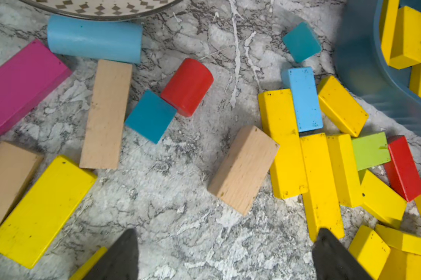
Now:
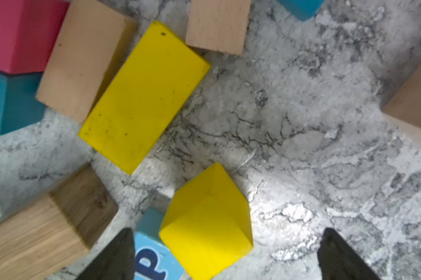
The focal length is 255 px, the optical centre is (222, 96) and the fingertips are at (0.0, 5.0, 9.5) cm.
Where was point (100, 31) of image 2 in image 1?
[16, 165]
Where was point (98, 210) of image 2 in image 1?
out of view
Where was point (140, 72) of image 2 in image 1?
[45, 189]
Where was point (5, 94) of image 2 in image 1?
out of view
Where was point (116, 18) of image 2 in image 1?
[29, 156]
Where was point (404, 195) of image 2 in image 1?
[230, 241]
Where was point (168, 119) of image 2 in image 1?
[64, 220]
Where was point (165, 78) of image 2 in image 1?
[64, 190]
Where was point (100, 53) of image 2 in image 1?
[14, 180]
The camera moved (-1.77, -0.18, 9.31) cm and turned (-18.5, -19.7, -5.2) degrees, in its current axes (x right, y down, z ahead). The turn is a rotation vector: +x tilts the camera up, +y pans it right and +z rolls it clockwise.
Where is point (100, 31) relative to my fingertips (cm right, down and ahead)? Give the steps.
In image 1: (16, 165)
Lens distortion: small
Corrected for the turn = (16, 165) rotated by (18.5, 19.7, 5.2) degrees = (135, 64)
Shift in x = 135 - 100 = 35 px
Pixels from centre = 135 - 222 = -87 px
Depth = (focal length * move right - pixels from centre * move ahead) / shift = (255 * (-1.77) - (-87) * 9.31) / 35 = (-451.35 - (-809.97)) / 35 = 358.62 / 35 = 10.2 cm
Right of the camera = (x - centre x) * depth / focal length = (100 - 222) * 10.2 / 255 = -4.9 cm
Down from the camera = (y - centre y) * depth / focal length = (31 - 96) * 10.2 / 255 = -2.6 cm
Offset = (right, down, depth) - fingertips = (-4.9, -2.6, 10.2) - (0.0, 5.0, 9.5) = (-4.9, -7.6, 0.7) cm
Between the fingers? no
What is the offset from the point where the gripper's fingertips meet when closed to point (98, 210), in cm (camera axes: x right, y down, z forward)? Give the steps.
In image 1: out of view, so can't triangulate
Estimated depth ~ 12.1 cm
Right of the camera ~ -5.9 cm
Down from the camera ~ 5.1 cm
Offset = (right, down, depth) - fingertips = (-5.9, 5.1, 12.1) - (0.0, 5.0, 9.5) = (-5.9, 0.1, 2.6) cm
Between the fingers? no
